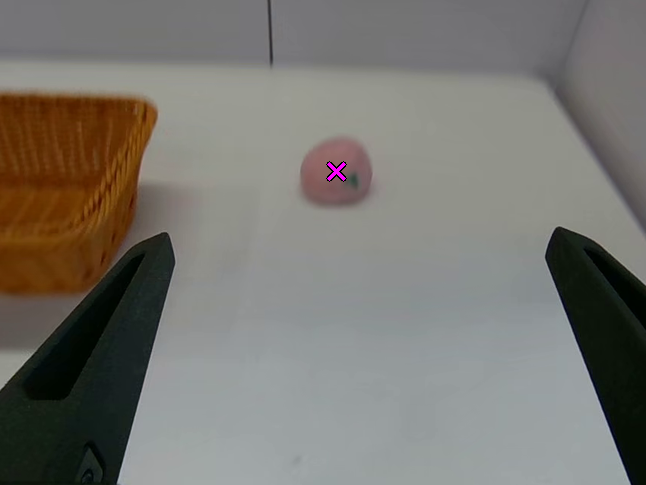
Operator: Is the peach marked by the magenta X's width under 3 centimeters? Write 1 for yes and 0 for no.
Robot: 0
